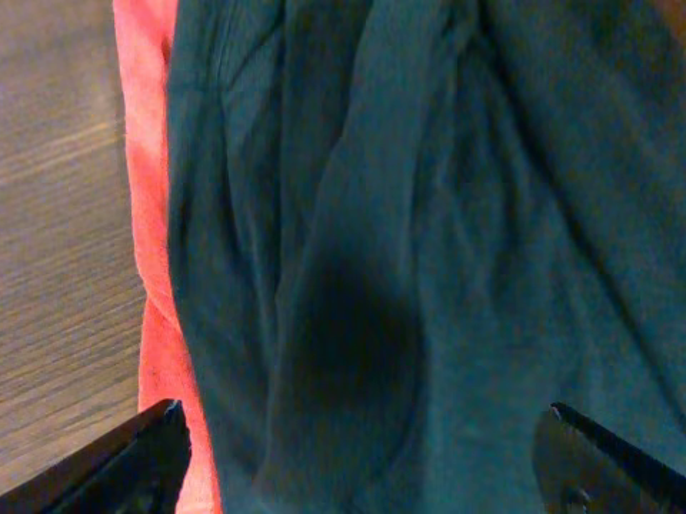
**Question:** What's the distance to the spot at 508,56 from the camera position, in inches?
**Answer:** 6.6in.

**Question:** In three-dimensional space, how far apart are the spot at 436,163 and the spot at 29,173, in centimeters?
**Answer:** 14.8cm.

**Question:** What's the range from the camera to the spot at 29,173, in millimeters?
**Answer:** 173mm.

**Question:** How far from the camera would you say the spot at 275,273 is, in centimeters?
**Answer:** 15.4cm.

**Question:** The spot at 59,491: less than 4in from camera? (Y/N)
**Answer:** Y.

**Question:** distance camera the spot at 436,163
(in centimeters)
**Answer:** 16.1cm.

